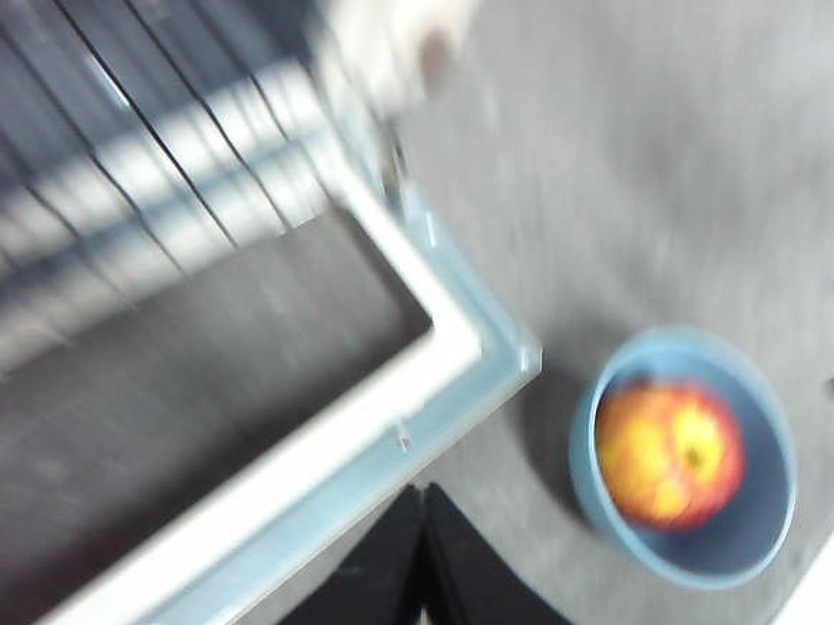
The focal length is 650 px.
- If each half of the frame held a separate inventory, which half's inventory, left or right, would be missing the blue bowl @ (717, 555)?
[1] left
[2] right
- [1]
- Do you disagree or agree: the gripper isn't to the right of the apple @ (665, 437) in the wrist camera image.
[1] agree
[2] disagree
- [1]
